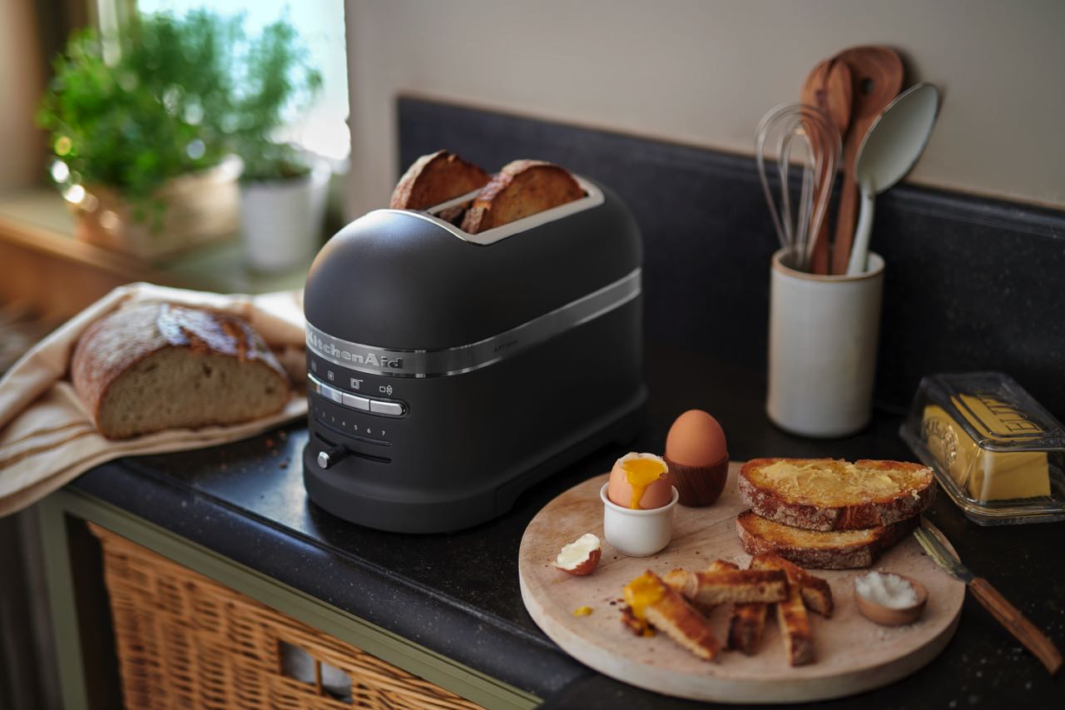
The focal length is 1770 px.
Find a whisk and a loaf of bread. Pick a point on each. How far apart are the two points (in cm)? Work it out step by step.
Whisk: at (812, 174), depth ≈ 145.9 cm
Loaf of bread: at (175, 371), depth ≈ 144.2 cm
Gap in the image plane ≈ 54.6 cm
Depth gap = 145.9 − 144.2 = 1.7 cm
Straight-line distance = √(gap in the image plane² + depth gap²) = √(54.6² + 1.7²) = 54.6 cm
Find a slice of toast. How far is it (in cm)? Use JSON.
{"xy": [836, 490], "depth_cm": 127.3}
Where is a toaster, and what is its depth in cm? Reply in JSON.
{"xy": [470, 358], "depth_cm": 127.1}
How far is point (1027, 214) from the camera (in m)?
1.388
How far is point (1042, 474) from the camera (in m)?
1.313
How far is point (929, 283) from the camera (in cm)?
145.8
